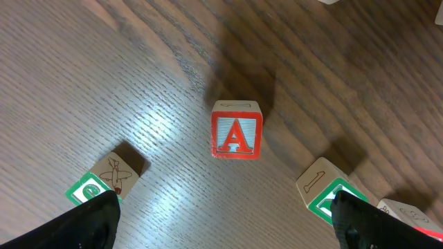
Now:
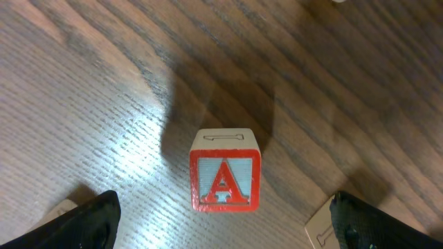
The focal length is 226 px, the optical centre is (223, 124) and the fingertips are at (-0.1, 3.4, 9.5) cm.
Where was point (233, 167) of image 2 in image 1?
[242, 125]
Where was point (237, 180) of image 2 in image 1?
[245, 135]
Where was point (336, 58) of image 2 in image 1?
[325, 48]
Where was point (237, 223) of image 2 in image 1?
[243, 176]
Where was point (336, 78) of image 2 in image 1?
[324, 64]
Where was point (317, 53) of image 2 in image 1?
[310, 44]
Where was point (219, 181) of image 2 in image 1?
[231, 135]
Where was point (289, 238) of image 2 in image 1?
[283, 190]
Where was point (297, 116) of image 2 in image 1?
[292, 92]
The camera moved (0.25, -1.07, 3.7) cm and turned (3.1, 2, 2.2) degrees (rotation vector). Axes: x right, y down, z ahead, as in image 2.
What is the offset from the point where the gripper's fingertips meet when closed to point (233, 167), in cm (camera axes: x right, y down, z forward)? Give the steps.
Same point in image 1: (242, 125)
Lens distortion: small
With the camera's turn undone = (242, 125) rotated by (-3.1, -2, -2.2) degrees = (234, 137)
Disparity in y = 137 − 167 = -30 px
Pixels from centre = 137 − 124 = 13 px
Depth = (focal length × move down − pixels from centre × move ahead) / disparity = (226 × (-1.07) − 13 × 3.7) / (-30) = (-241.82 − 48.1) / (-30) = -289.92 / (-30) = 9.7 cm
Right of the camera = (x − centre x) × depth / focal length = (233 − 223) × 9.7 / 226 = 0.4 cm
Down from the camera = (y − centre y) × depth / focal length = (167 − 124) × 9.7 / 226 = 1.8 cm
Offset = (right, down, depth) − fingertips = (0.4, 1.8, 9.7) − (-0.1, 3.4, 9.5) = (0.5, -1.6, 0.2) cm
Would the fingertips close on that exact spot? maybe
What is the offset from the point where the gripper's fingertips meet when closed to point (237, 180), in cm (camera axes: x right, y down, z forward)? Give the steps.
Same point in image 1: (245, 135)
Lens distortion: small
With the camera's turn undone = (245, 135) rotated by (-3.1, -2, -2.2) degrees = (238, 147)
Disparity in y = 147 − 180 = -33 px
Pixels from centre = 147 − 124 = 23 px
Depth = (focal length × move down − pixels from centre × move ahead) / disparity = (226 × (-1.07) − 23 × 3.7) / (-33) = (-241.82 − 85.1) / (-33) = -326.92 / (-33) = 9.9 cm
Right of the camera = (x − centre x) × depth / focal length = (237 − 223) × 9.9 / 226 = 0.6 cm
Down from the camera = (y − centre y) × depth / focal length = (180 − 124) × 9.9 / 226 = 2.5 cm
Offset = (right, down, depth) − fingertips = (0.6, 2.5, 9.9) − (-0.1, 3.4, 9.5) = (0.7, -0.9, 0.4) cm
Would the fingertips close on that exact spot? maybe
